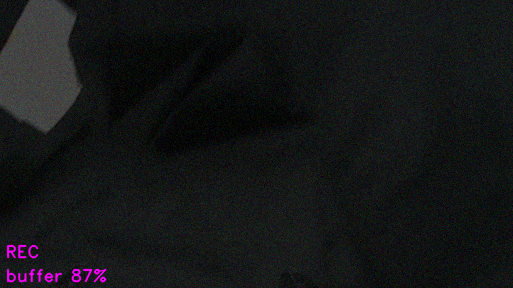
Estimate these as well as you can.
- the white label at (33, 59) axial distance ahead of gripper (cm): 6
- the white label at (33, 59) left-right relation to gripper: left
